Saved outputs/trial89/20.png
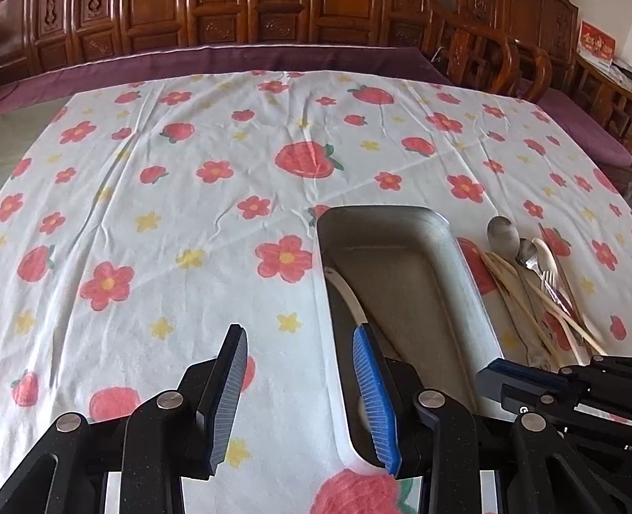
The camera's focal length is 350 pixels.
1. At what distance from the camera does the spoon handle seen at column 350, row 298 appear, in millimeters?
About 279 mm
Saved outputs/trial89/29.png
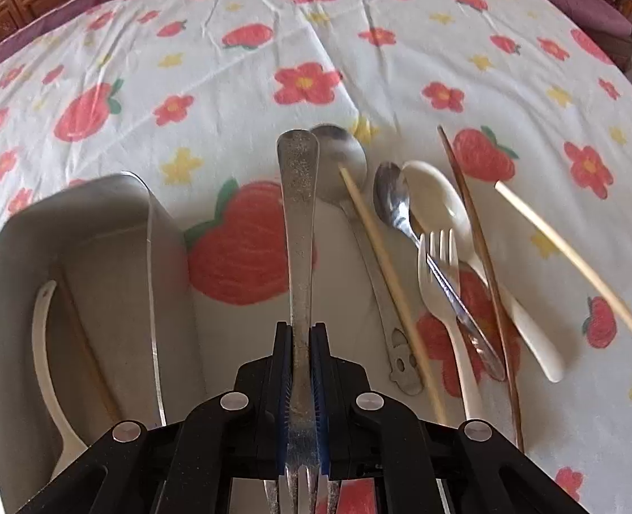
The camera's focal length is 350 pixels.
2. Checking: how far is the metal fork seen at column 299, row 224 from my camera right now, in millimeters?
About 148 mm
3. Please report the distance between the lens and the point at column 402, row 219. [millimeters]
About 188 mm
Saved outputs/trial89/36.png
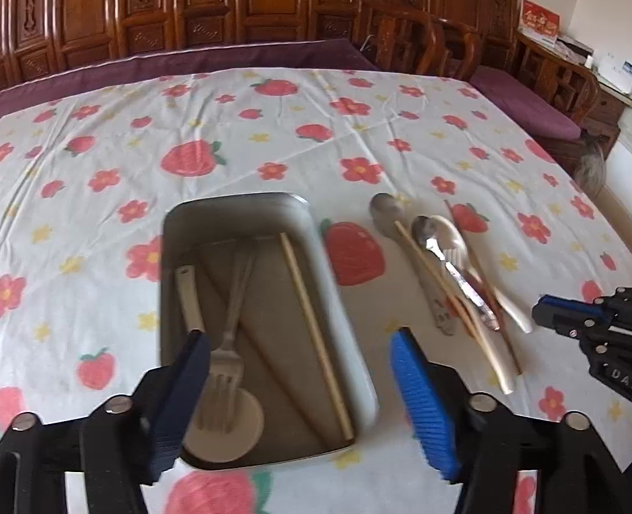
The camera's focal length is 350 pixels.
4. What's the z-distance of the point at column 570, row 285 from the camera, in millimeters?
About 338 mm
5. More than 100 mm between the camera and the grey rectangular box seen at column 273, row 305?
Yes
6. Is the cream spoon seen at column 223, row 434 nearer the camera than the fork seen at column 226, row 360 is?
Yes
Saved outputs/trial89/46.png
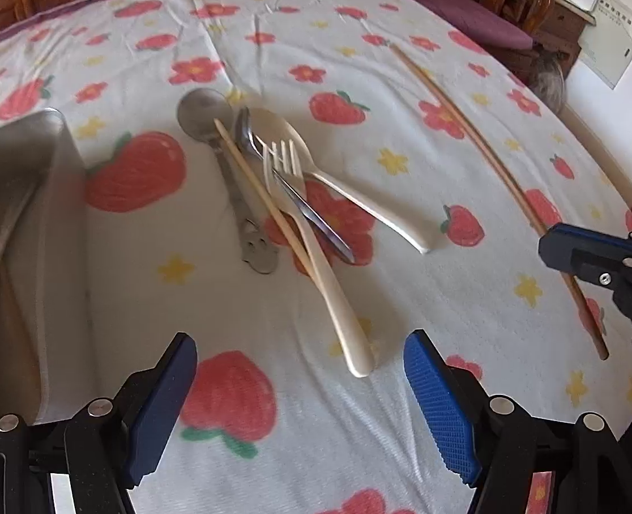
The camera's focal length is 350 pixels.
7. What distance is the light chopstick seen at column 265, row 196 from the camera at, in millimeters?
About 214 mm
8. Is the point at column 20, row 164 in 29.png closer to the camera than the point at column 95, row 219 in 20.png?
Yes
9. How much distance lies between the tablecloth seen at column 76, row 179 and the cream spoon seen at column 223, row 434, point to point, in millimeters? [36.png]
About 364 mm
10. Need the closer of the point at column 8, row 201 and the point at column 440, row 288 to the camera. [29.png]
The point at column 440, row 288
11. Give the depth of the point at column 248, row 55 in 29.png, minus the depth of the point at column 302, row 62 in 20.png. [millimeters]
-670 mm
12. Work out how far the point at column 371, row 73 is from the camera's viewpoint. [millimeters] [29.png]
About 252 mm
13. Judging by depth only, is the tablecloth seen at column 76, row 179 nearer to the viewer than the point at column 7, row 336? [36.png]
No
